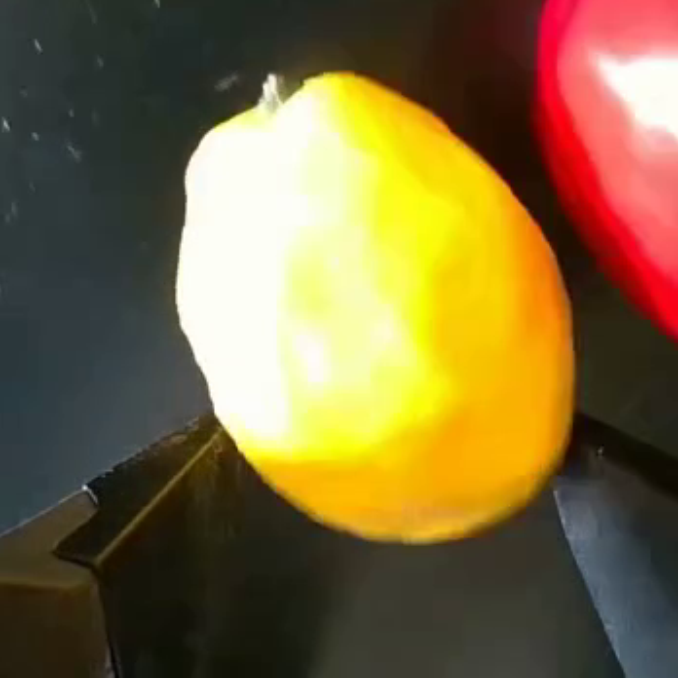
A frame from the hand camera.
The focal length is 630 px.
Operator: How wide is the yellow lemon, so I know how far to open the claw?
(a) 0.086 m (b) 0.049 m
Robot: (b) 0.049 m
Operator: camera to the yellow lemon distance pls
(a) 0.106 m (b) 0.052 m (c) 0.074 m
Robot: (c) 0.074 m
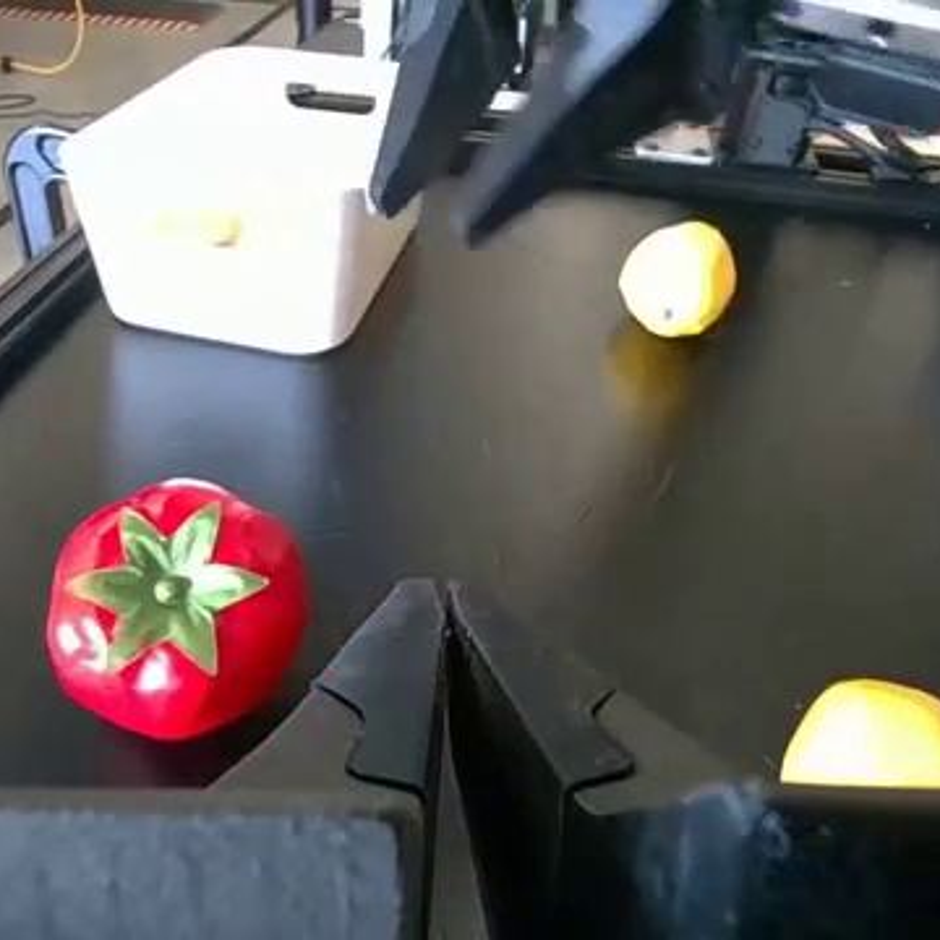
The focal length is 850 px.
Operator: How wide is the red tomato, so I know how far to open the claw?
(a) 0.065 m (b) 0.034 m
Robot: (a) 0.065 m
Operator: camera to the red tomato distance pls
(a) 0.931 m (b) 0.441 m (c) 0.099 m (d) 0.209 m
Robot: (d) 0.209 m
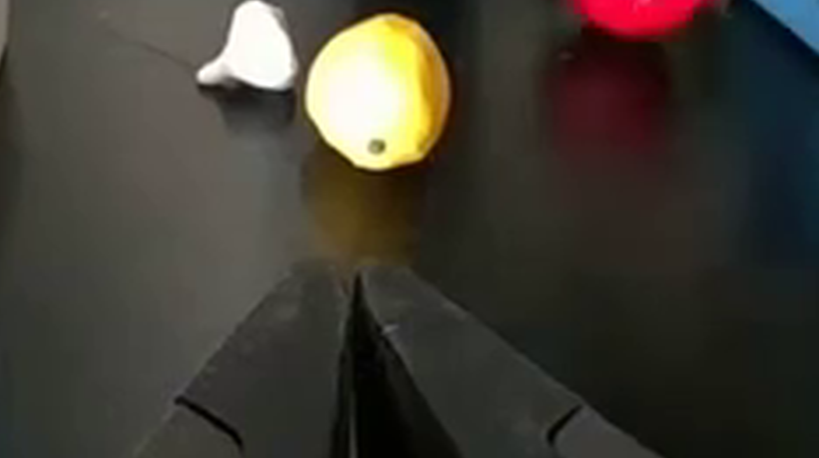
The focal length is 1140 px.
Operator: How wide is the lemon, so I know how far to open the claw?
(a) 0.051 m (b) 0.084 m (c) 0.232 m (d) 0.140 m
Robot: (a) 0.051 m
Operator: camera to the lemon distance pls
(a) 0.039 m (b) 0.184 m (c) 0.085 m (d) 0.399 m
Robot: (d) 0.399 m
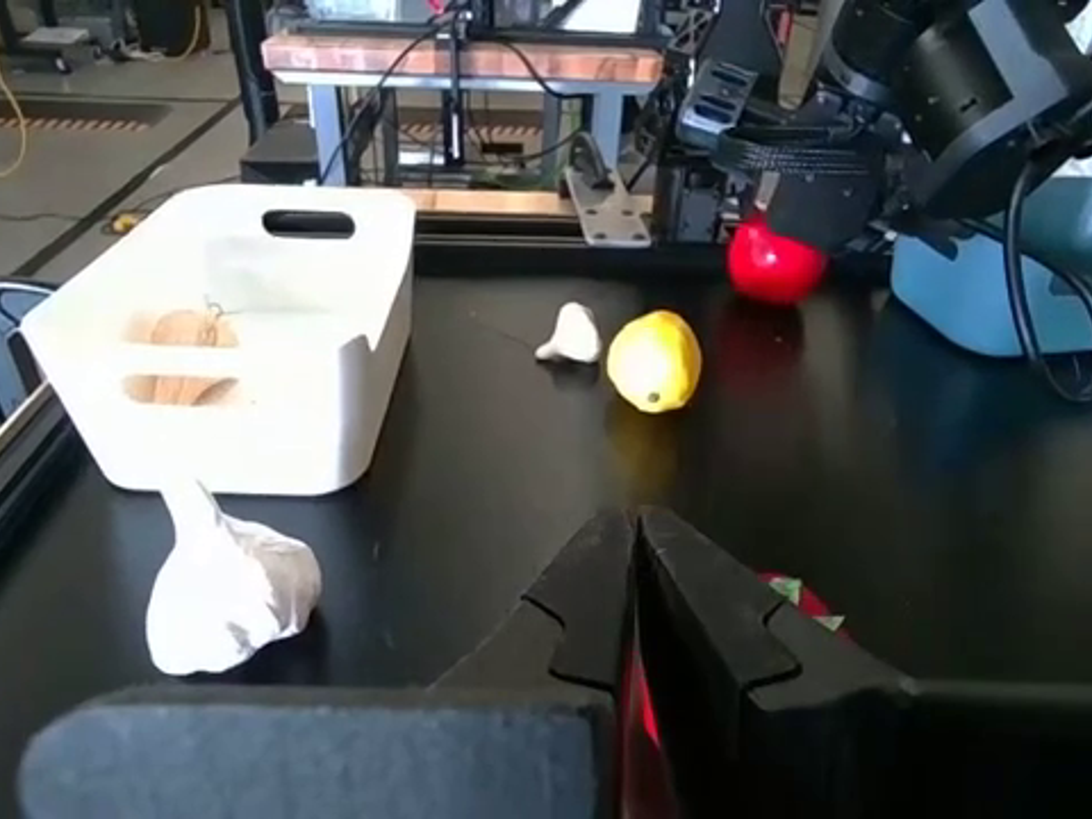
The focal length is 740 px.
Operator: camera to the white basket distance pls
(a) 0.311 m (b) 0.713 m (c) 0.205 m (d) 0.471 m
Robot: (d) 0.471 m
